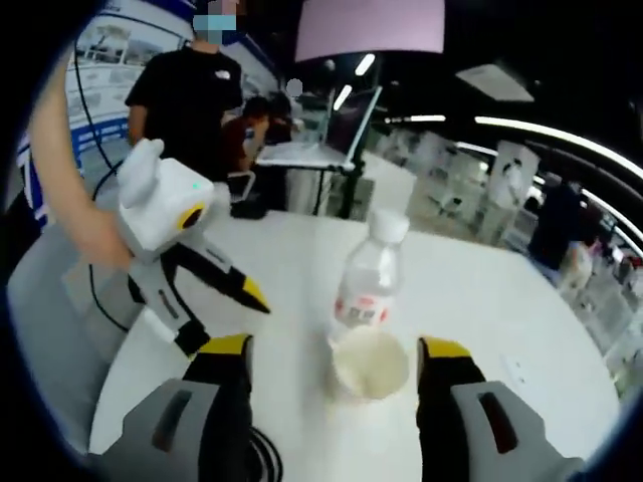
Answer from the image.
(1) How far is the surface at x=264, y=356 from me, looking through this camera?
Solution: 217 mm
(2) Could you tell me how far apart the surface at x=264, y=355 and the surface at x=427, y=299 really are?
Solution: 295 mm
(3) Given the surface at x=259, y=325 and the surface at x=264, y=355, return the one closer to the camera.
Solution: The surface at x=264, y=355
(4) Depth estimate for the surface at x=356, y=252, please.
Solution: 195 mm
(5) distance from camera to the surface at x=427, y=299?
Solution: 361 mm
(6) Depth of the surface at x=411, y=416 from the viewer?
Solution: 171 mm
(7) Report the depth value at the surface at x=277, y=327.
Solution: 259 mm
